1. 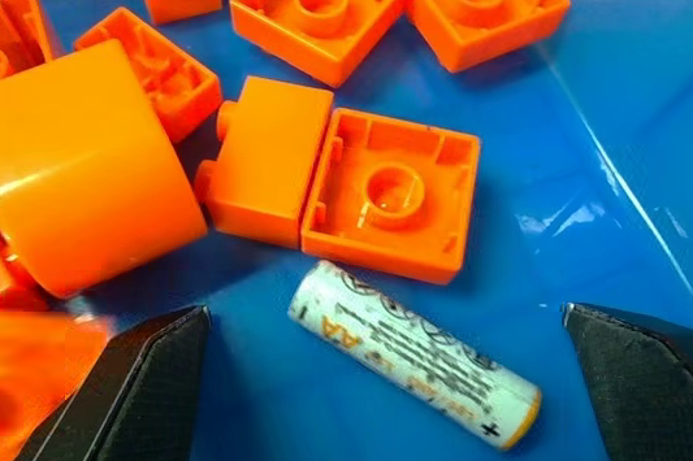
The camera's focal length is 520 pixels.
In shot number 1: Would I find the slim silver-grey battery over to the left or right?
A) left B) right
B
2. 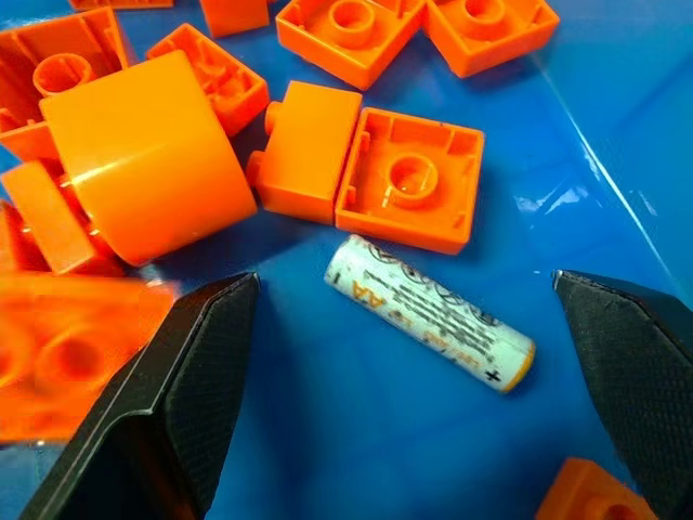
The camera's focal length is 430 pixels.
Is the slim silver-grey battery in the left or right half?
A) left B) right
B
